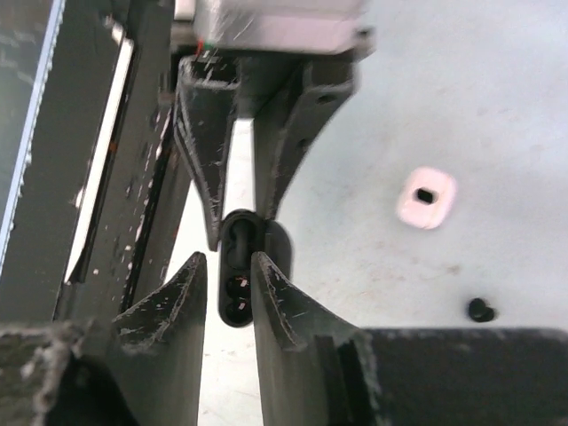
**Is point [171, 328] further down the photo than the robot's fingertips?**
Yes.

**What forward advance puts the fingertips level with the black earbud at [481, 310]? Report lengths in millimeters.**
It's 76 millimeters.

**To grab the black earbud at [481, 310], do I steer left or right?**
Pretty sure it's right.

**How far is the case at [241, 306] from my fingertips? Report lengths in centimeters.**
Close to 7.2 centimeters.

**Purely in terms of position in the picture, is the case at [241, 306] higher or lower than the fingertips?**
In the picture, the case at [241, 306] appears lower than the fingertips.

